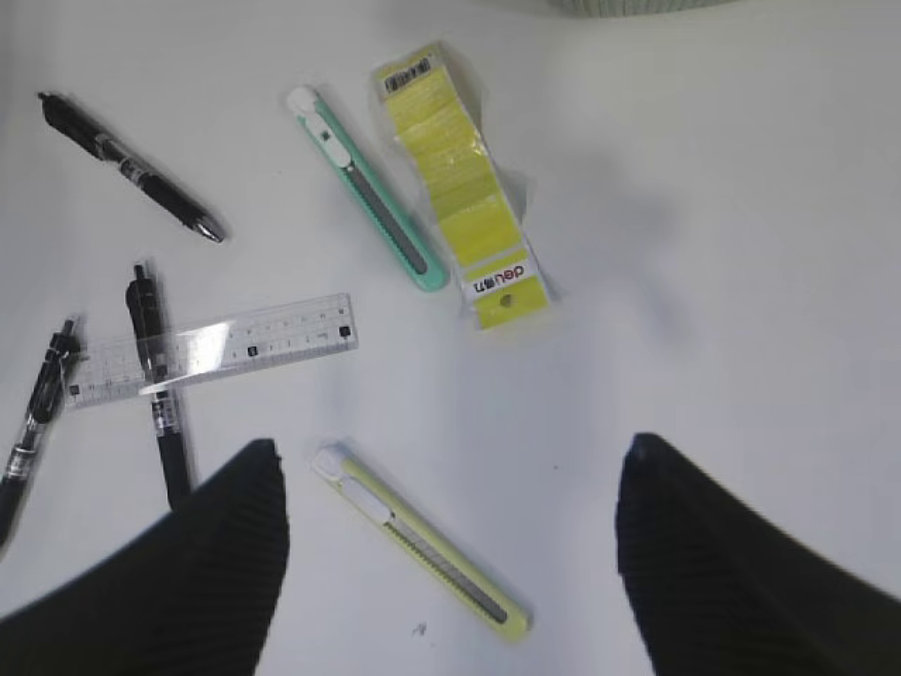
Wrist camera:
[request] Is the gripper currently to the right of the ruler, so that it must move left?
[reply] Yes
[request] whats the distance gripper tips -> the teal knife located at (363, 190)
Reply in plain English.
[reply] The teal knife located at (363, 190) is 9.8 in away.
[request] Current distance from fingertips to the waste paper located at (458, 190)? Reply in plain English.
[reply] Estimated at 9.2 in.
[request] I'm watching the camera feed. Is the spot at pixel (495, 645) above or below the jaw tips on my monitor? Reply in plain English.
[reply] In the photo, the spot at pixel (495, 645) is below the jaw tips.
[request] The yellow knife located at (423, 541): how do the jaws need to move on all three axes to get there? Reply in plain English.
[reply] That's 0.3 in left, 6.5 in down and 6.2 in forward.
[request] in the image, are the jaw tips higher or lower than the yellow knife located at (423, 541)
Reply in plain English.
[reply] In the image, the jaw tips appear higher than the yellow knife located at (423, 541).
